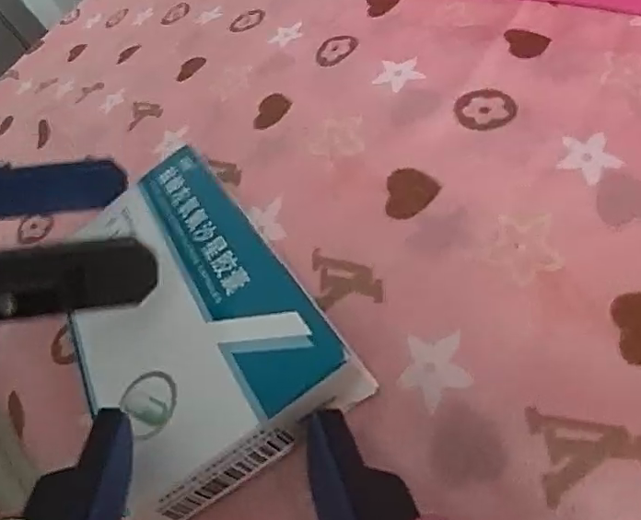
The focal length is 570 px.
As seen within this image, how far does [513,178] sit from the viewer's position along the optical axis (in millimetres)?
152

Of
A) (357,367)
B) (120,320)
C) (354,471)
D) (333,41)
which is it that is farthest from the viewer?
(333,41)

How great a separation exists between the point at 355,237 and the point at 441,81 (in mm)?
69

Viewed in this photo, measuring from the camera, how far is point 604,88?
15.6cm

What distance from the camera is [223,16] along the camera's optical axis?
0.29 meters

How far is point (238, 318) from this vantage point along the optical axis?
0.14 metres

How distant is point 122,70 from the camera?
30.7 centimetres

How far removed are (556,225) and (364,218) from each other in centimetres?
5.6

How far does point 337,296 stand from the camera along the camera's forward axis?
0.15 meters

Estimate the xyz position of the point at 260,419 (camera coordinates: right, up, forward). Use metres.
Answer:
(-0.012, -0.034, 0.116)

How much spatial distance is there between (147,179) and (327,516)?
136 mm

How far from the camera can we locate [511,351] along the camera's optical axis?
12.2 centimetres

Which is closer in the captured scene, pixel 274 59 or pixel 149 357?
pixel 149 357

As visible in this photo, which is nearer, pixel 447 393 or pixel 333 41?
pixel 447 393

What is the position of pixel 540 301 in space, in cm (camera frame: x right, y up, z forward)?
(5.2, -0.9, 12.7)

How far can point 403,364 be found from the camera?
0.13 meters

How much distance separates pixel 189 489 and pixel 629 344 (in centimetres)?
10.3

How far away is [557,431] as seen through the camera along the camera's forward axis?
4.10 inches

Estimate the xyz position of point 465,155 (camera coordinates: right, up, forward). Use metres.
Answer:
(0.044, 0.031, 0.163)

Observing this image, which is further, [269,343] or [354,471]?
[269,343]

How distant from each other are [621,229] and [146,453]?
127 millimetres

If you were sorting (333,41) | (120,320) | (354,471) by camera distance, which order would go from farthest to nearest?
1. (333,41)
2. (120,320)
3. (354,471)

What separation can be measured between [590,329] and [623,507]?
0.136 ft
